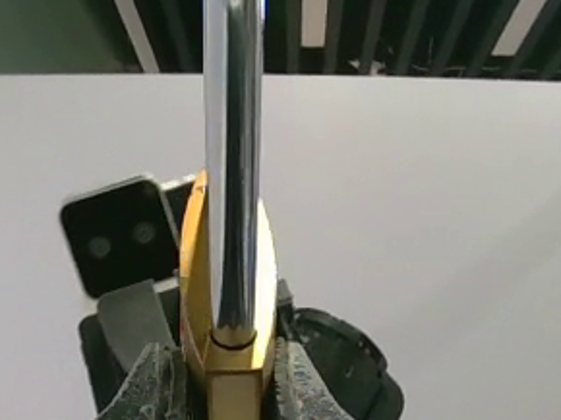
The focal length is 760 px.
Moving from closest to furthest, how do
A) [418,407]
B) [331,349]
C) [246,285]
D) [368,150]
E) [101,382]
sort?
[246,285], [101,382], [331,349], [418,407], [368,150]

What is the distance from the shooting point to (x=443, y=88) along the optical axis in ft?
2.78

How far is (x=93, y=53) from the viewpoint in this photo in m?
2.66

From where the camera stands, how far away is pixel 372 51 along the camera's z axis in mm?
3066

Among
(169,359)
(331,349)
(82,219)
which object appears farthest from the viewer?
(331,349)

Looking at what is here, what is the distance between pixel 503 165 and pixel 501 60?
2480 mm

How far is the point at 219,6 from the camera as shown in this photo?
0.297 ft

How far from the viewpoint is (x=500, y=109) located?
0.84 metres

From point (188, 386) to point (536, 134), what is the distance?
0.78 meters

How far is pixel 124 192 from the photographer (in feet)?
0.96

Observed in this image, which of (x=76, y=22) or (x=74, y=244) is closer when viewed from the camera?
(x=74, y=244)

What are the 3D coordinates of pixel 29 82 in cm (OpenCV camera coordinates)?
(-28.4, -14.4, 85.5)

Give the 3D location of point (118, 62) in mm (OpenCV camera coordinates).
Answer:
(-634, -572, 2983)

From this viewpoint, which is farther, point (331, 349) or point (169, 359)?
point (331, 349)

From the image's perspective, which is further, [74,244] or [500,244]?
[500,244]

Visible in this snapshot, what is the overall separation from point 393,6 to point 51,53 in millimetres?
1289

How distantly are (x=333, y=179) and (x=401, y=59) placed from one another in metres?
2.43

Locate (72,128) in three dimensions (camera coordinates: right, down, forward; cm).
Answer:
(-23.1, -9.0, 83.9)

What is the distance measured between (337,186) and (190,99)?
0.19 m

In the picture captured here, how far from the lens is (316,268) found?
796 millimetres

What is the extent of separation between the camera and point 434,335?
0.78 metres

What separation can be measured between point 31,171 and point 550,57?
2718 millimetres

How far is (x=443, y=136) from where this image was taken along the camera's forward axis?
2.731 ft
